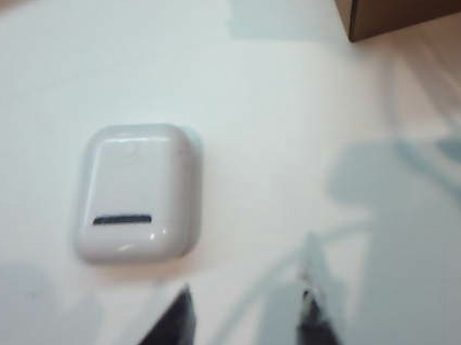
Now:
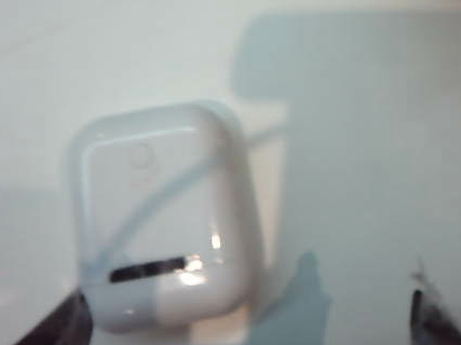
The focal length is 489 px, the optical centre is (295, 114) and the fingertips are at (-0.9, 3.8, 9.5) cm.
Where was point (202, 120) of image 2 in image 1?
[174, 134]
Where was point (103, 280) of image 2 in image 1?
[88, 223]
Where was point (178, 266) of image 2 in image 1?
[138, 221]
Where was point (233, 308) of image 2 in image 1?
[168, 258]
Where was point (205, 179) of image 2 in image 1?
[167, 171]
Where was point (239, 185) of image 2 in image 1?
[189, 178]
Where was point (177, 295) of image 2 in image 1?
[132, 240]
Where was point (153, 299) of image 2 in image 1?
[117, 239]
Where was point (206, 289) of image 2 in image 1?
[152, 239]
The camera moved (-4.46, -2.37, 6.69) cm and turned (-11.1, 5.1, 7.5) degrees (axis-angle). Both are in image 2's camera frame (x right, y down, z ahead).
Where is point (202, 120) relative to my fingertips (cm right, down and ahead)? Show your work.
Same point in image 1: (174, 134)
Lens distortion: small
Without the rotation = (174, 134) rotated by (11.1, -5.1, -7.5) degrees = (123, 57)
Parallax in x = 123 - 202 = -79 px
Pixels from centre = 123 - 295 = -172 px
Depth = (focal length * move right - pixels from centre * move ahead) / parallax = (489 * (-4.46) - (-172) * 6.69) / (-79) = (-2180.94 - (-1150.68)) / (-79) = -1030.26 / (-79) = 13.0 cm
Right of the camera = (x - centre x) * depth / focal length = (202 - 295) * 13.0 / 489 = -2.5 cm
Down from the camera = (y - centre y) * depth / focal length = (120 - 114) * 13.0 / 489 = 0.2 cm
From the fingertips = (right, down, depth) - fingertips = (-2.5, 0.2, 13.0) - (-0.9, 3.8, 9.5) = (-1.6, -3.6, 3.5) cm
Is that point where the fingertips would close? no
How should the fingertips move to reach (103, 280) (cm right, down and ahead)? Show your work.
Same point in image 1: (88, 223)
Lens distortion: small
Without the rotation = (88, 223) rotated by (11.1, -5.1, -7.5) degrees = (52, 158)
Parallax in y = 158 - 280 = -122 px
Pixels from centre = 158 - 114 = 44 px
Depth = (focal length * move down - pixels from centre * move ahead) / parallax = (489 * (-2.37) - 44 * 6.69) / (-122) = (-1158.93 - 294.36) / (-122) = -1453.29 / (-122) = 11.9 cm
Right of the camera = (x - centre x) * depth / focal length = (103 - 295) * 11.9 / 489 = -4.7 cm
Down from the camera = (y - centre y) * depth / focal length = (280 - 114) * 11.9 / 489 = 4.0 cm
From the fingertips = (right, down, depth) - fingertips = (-4.7, 4.0, 11.9) - (-0.9, 3.8, 9.5) = (-3.8, 0.2, 2.4) cm
Is that point where the fingertips would close? no
